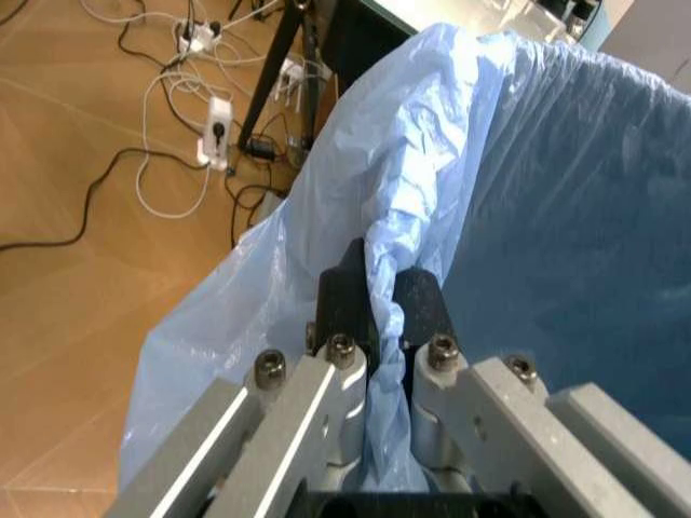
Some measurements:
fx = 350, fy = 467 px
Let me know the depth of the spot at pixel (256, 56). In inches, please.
Its depth is about 64.3 in.
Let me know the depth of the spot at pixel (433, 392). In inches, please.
Its depth is about 3.4 in.
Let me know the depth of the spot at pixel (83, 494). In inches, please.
Its depth is about 24.6 in.
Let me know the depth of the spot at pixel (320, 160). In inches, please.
Its depth is about 5.5 in.
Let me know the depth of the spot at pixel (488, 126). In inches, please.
Its depth is about 6.3 in.
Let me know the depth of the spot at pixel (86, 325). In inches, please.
Its depth is about 29.9 in.
